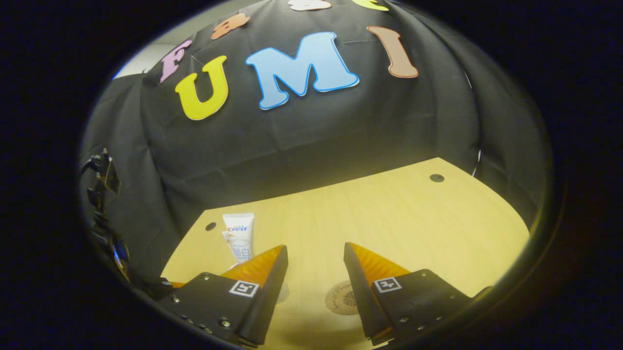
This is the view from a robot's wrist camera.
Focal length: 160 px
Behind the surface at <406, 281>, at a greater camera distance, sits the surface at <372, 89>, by 366 mm.
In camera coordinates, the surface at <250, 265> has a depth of 101 mm.
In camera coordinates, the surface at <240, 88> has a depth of 443 mm.
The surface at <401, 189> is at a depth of 438 mm.
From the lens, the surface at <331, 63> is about 387 mm away.
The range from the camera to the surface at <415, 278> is 60 mm.
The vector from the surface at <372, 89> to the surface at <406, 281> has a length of 576 mm.
